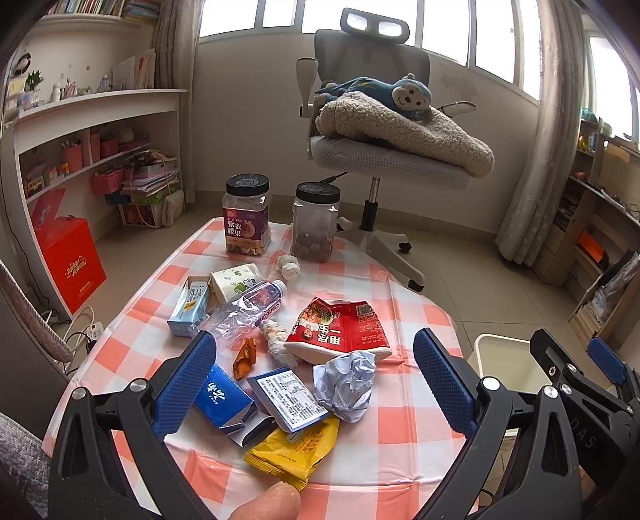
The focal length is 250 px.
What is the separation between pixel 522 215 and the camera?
1013 mm

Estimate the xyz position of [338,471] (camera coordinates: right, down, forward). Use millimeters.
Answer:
(27, 239, 209)

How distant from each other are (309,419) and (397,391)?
0.14m

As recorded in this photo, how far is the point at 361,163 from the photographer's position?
0.54m

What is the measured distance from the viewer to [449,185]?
0.59 m

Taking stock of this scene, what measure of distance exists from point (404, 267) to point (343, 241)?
1.173 ft

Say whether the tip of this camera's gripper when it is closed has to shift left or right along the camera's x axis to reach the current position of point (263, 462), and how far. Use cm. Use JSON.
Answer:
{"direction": "left", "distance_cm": 5.4}

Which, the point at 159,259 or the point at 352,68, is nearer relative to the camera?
the point at 352,68

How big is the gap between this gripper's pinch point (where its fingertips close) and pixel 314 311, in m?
0.23

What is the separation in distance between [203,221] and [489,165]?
4.427 ft

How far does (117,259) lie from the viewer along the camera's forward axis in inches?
35.66

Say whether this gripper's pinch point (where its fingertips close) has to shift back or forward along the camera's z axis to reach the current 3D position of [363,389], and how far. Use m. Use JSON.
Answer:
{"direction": "forward", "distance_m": 0.101}

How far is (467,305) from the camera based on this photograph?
87.5 centimetres

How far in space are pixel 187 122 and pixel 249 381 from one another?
1.38 m

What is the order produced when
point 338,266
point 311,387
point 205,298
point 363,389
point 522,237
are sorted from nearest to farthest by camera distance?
point 363,389
point 311,387
point 205,298
point 338,266
point 522,237

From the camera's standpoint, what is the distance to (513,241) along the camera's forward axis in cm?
110.0

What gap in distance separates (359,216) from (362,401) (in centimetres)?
126.4

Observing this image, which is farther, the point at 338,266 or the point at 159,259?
the point at 159,259

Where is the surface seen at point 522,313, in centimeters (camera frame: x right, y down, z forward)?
(99.1, 23.1, 84.9)

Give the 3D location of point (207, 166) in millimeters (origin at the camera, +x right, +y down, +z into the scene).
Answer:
(-643, -588, 1285)

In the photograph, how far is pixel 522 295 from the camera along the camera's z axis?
38.09 inches

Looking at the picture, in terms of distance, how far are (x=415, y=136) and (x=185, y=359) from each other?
64.9cm

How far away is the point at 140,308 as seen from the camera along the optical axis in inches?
14.81

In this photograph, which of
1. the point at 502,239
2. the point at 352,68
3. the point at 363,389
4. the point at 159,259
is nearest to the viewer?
the point at 363,389

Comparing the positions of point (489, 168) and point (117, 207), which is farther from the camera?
point (117, 207)

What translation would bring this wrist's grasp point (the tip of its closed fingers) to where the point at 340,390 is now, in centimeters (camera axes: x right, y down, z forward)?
(3.0, 11.0, 12.7)

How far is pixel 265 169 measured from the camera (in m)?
1.30
